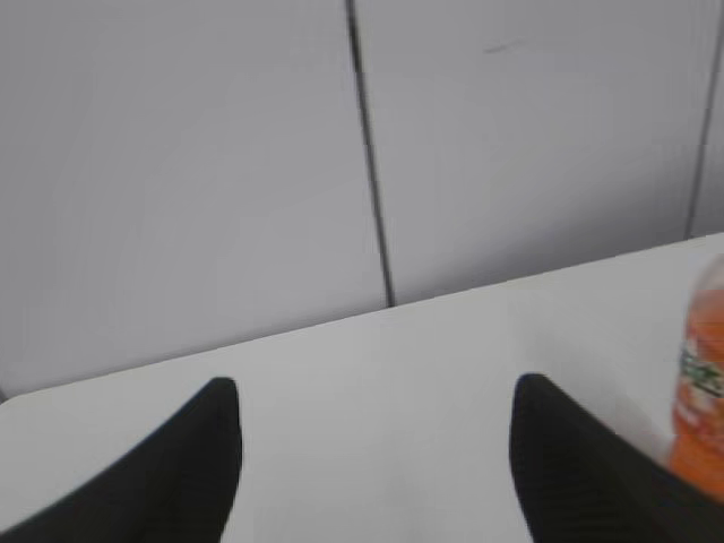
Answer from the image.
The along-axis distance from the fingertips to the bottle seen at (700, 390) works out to 9.8 centimetres.
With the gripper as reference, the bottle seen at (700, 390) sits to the right.
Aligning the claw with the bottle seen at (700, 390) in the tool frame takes 13.7 centimetres to the right and 6.1 centimetres down.
